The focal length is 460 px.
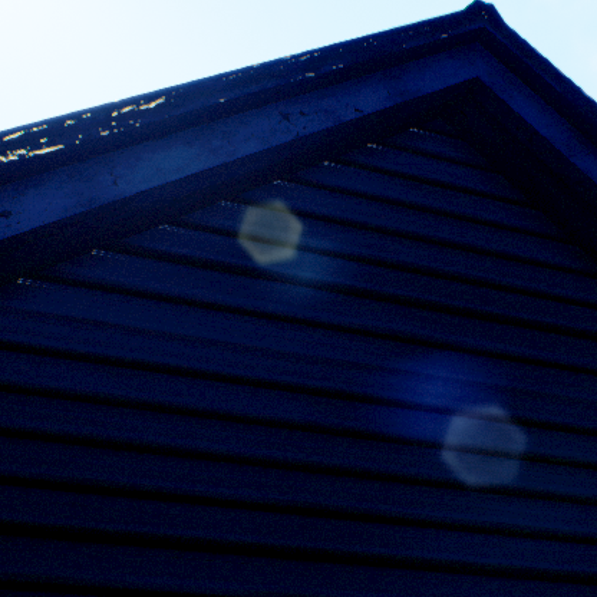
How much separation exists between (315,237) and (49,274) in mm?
1207

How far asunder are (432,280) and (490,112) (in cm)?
92

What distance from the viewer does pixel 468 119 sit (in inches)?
107

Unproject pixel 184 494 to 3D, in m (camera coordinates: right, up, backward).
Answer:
(-0.44, -0.78, -1.86)

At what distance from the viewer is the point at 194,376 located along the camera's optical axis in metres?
2.06

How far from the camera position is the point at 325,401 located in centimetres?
206

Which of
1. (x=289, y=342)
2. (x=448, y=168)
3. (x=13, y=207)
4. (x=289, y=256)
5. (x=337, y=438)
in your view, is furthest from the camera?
(x=448, y=168)

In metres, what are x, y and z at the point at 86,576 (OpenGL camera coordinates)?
(-0.75, -1.00, -1.73)

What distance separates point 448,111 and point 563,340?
1.54m

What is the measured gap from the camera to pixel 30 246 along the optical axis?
1.76 meters

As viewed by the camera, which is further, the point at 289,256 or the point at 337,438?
the point at 289,256

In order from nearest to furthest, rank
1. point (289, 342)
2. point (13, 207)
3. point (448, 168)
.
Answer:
point (13, 207), point (289, 342), point (448, 168)

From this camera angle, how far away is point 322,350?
7.07ft

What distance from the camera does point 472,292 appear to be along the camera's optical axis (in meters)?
2.37

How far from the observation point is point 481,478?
1.97 meters

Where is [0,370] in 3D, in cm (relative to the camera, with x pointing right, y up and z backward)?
(-117, -30, -201)

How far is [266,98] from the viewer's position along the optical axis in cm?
201

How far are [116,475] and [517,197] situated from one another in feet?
8.35

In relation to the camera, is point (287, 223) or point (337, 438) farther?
point (287, 223)

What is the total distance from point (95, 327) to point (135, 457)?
588mm

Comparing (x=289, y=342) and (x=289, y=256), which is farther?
(x=289, y=256)

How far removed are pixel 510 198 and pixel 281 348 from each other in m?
1.67

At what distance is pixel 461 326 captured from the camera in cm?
228
